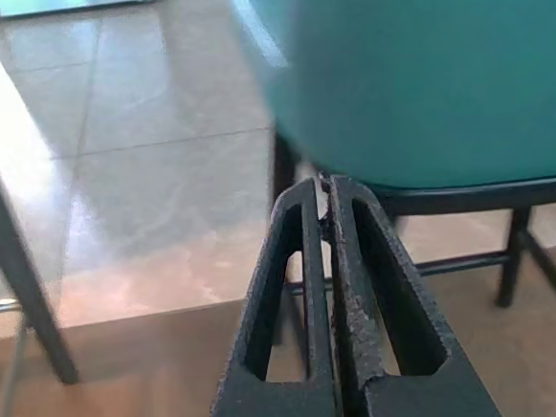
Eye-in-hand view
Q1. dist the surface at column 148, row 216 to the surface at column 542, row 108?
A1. Roughly 104.6 cm.

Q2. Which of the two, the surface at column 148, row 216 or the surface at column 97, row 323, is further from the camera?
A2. The surface at column 148, row 216.

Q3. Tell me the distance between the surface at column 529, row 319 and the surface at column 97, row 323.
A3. Roughly 73.3 cm.

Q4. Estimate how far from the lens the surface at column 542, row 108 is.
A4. Roughly 36.4 cm.

